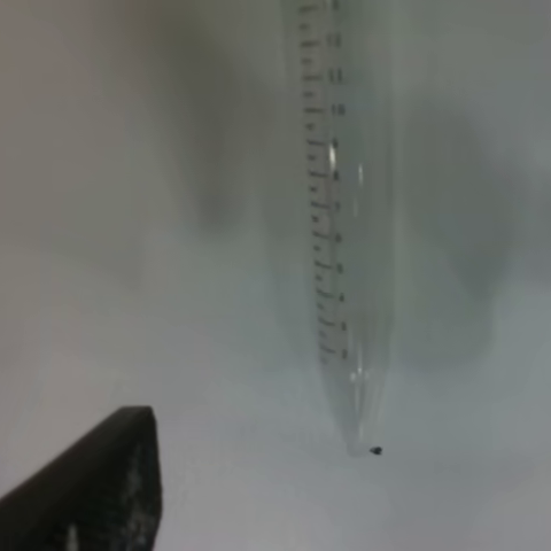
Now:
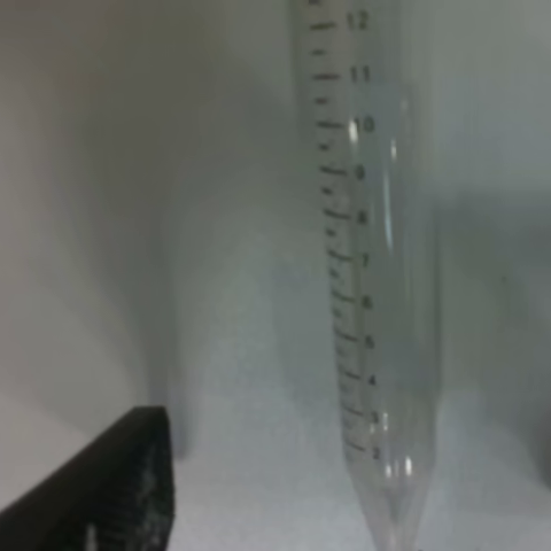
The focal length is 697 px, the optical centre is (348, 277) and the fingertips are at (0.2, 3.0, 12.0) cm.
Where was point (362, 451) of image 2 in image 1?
[333, 354]
